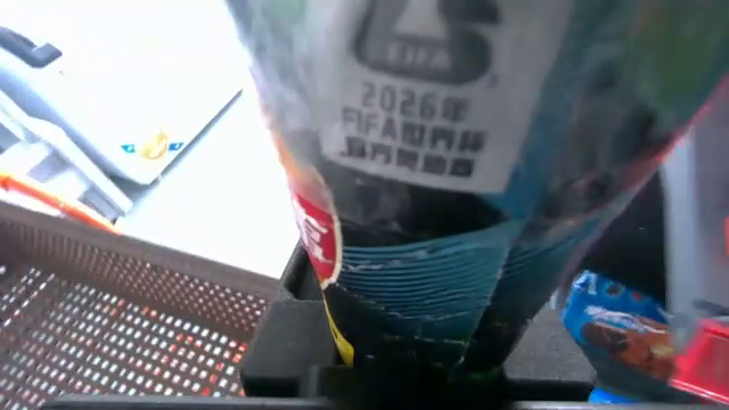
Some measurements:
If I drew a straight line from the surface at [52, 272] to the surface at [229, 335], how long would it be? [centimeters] approximately 23 cm
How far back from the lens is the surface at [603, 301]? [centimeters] approximately 52 cm
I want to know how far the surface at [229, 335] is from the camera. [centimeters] approximately 34 cm
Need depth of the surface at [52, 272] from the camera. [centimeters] approximately 41 cm
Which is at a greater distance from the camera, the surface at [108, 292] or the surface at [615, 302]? the surface at [615, 302]
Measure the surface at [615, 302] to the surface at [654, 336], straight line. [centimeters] approximately 6 cm
